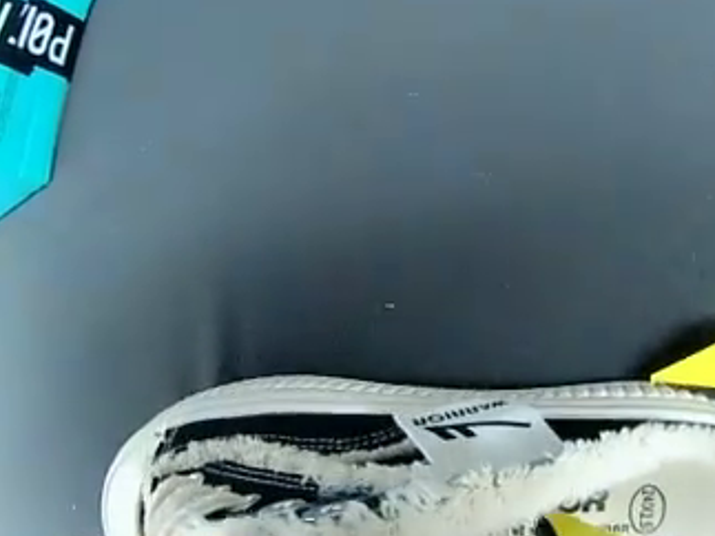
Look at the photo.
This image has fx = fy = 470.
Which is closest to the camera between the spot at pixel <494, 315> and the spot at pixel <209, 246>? In the comparison between the spot at pixel <494, 315> and the spot at pixel <209, 246>, the closer to the camera is the spot at pixel <494, 315>.
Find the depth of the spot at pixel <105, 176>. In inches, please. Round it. The spot at pixel <105, 176> sits 10 inches from the camera.
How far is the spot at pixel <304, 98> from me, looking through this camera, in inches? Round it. Looking through the camera, the spot at pixel <304, 98> is about 8 inches away.
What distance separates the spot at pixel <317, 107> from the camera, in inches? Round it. The depth of the spot at pixel <317, 107> is 8 inches.
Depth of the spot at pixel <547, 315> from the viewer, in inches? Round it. Along the camera's viewing axis, the spot at pixel <547, 315> is 6 inches out.
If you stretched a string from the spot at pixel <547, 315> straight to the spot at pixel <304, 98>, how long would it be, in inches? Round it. The spot at pixel <304, 98> lies at a distance from the spot at pixel <547, 315> of about 5 inches.
